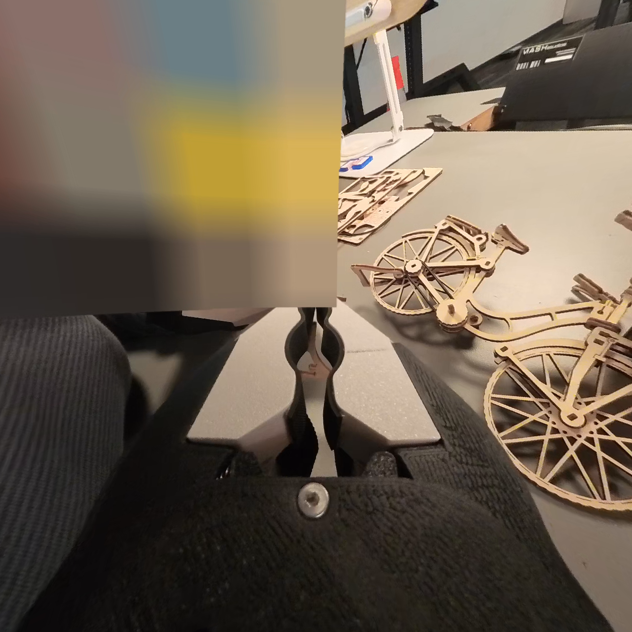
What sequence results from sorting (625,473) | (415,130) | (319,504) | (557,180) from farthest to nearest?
(415,130)
(557,180)
(625,473)
(319,504)

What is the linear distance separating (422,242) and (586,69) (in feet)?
1.197

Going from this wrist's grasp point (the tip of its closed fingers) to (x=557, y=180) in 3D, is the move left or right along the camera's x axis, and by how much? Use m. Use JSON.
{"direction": "right", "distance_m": 0.229}

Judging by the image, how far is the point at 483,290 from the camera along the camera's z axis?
19.4 cm

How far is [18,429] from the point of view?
5.42 inches

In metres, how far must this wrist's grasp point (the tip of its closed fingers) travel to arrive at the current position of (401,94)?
1.468

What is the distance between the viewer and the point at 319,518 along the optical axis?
48 mm

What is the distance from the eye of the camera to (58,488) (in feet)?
0.466

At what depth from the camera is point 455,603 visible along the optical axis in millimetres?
39

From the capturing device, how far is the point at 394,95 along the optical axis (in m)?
0.403

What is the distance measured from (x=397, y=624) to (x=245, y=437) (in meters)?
0.042

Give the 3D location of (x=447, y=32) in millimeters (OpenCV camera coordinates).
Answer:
(1350, -2911, 2721)

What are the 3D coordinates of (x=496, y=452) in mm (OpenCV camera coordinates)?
(42, 32, 62)

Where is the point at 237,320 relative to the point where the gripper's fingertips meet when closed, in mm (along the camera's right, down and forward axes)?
(-50, 16, 19)

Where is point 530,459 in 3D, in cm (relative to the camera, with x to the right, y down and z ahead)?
(9.9, 6.6, 12.2)

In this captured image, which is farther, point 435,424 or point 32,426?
point 32,426

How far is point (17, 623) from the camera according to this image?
11.3 cm

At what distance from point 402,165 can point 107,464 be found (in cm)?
47.1

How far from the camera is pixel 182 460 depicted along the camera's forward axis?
0.061 meters

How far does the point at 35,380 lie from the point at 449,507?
0.218 m

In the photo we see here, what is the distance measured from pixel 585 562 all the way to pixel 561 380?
77 millimetres

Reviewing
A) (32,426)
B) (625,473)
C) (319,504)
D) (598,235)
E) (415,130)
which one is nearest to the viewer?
(319,504)

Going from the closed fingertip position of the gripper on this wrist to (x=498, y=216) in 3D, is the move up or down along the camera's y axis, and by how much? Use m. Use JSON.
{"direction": "up", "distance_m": 0.078}

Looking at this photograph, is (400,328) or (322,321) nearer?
(322,321)

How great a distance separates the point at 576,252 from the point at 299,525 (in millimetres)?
251

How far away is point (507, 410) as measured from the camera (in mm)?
139
